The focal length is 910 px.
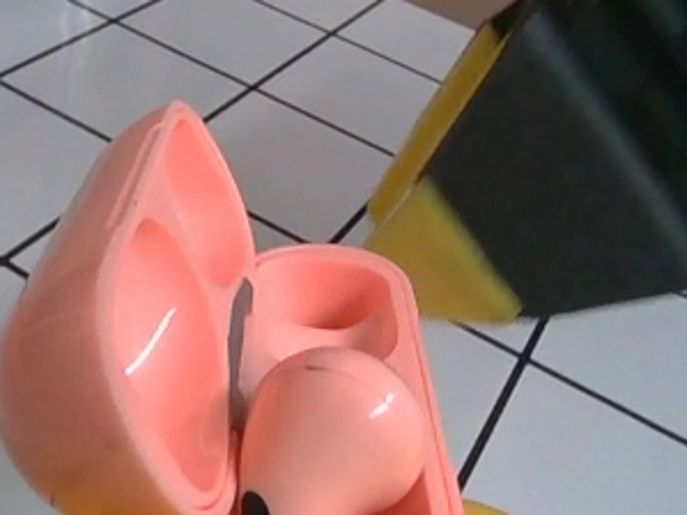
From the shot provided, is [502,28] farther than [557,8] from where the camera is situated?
Yes

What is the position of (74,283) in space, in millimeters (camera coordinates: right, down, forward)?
(-19, 2, 64)

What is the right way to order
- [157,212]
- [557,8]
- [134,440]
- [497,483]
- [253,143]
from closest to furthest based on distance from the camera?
[134,440] → [157,212] → [557,8] → [497,483] → [253,143]

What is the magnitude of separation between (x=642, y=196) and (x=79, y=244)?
12.5cm

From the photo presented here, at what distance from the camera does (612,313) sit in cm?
43.5

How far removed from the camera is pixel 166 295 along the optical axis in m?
0.078

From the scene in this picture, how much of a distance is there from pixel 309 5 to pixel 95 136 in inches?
8.94

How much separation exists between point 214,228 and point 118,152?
1.7 centimetres

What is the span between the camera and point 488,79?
0.167 m

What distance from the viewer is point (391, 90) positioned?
0.551 meters

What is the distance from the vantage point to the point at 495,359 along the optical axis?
1.285 ft

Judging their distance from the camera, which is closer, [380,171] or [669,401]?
[669,401]

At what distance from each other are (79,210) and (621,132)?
11.9 centimetres

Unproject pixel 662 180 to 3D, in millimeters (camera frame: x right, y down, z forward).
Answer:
(60, -15, 173)

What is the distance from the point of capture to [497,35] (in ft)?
0.793

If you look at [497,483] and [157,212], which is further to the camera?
[497,483]

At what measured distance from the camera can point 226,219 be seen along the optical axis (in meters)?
0.104

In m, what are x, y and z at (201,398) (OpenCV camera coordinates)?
(-0.012, 0.012, 0.076)

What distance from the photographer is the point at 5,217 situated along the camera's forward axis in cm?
38.5

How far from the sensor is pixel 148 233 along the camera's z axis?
7.9 cm

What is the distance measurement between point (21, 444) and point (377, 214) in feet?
0.620

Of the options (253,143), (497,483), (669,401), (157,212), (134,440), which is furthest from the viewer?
(253,143)

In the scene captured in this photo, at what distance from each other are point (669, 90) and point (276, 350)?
0.357 ft
